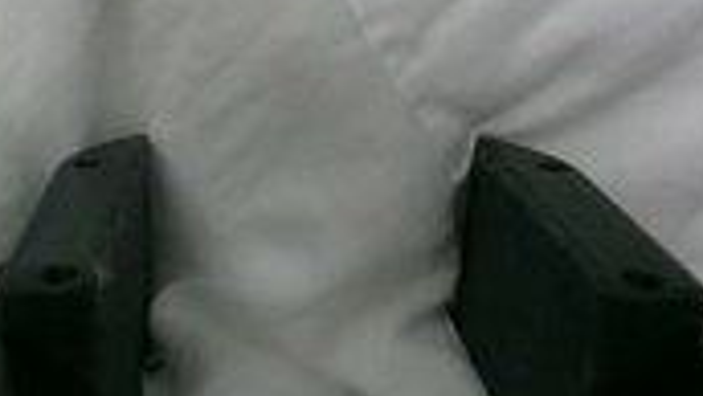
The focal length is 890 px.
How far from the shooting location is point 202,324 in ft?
0.335

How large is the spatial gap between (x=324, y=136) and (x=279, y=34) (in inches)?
0.67

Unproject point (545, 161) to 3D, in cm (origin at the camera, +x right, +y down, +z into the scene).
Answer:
(2.1, -0.4, 10.1)

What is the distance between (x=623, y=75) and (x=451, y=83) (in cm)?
2.3

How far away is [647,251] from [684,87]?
0.158 ft

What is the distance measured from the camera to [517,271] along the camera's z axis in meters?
0.092

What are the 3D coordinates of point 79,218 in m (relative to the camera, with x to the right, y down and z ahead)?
(-0.027, 0.002, 0.084)

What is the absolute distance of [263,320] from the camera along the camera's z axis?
0.105 metres

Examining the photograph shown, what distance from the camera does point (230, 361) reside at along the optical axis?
0.320 feet

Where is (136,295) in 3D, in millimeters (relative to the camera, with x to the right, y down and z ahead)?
(-23, 10, 92)

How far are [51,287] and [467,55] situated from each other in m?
0.071

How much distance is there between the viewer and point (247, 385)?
3.78 inches

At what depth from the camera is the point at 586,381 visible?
0.257 ft

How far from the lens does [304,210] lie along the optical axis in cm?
11.1

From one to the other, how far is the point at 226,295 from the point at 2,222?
0.031m

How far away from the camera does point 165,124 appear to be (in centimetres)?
11.9

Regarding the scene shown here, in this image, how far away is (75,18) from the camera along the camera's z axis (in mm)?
121
